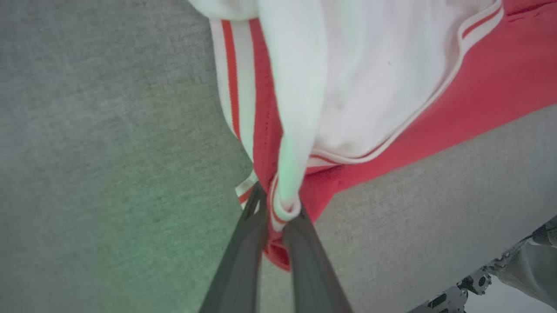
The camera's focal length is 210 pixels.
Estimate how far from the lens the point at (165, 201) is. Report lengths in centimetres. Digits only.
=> 11.3
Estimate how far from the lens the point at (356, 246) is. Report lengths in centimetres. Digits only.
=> 15.1
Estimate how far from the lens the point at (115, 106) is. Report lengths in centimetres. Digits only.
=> 9.7
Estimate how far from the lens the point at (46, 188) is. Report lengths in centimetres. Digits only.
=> 9.7
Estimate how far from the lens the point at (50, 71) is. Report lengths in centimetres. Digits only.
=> 8.8
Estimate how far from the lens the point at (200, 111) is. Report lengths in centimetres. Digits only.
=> 10.8
